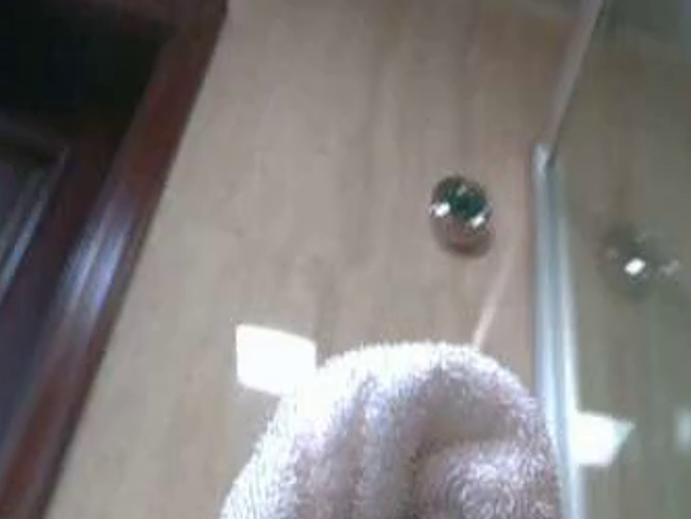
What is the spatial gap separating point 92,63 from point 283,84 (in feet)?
0.959

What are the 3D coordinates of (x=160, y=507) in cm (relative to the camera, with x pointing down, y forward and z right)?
(19.5, 73.0, -19.0)

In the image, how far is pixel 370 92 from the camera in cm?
113.2

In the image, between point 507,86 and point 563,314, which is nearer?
point 563,314

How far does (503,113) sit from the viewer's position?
3.747ft

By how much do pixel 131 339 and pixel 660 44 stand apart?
0.666 meters

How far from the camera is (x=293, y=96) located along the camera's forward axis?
3.638 feet

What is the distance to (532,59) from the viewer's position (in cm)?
122.3

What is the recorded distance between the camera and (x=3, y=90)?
1.164 m

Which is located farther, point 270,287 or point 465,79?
point 465,79

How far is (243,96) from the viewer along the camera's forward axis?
3.608 feet

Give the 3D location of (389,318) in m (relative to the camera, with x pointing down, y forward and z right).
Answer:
(0.058, 0.888, 0.060)

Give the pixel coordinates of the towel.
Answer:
[405,505]

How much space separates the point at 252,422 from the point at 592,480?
0.398 metres

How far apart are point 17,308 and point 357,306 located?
0.443 m

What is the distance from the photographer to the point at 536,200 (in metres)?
1.034

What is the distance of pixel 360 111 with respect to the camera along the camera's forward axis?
3.624ft
